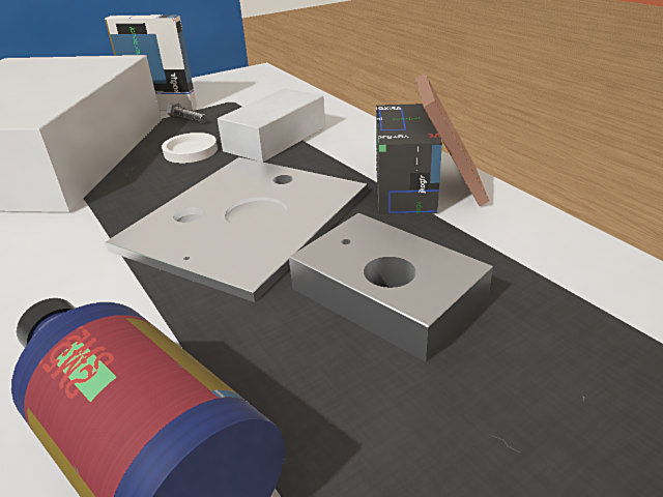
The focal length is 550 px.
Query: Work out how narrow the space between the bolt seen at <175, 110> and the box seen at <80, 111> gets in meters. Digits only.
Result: 0.008
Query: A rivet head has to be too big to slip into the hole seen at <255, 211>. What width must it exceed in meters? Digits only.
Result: 0.047
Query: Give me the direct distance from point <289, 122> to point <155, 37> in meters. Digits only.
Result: 0.201
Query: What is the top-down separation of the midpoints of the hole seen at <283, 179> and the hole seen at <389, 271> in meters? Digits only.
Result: 0.176
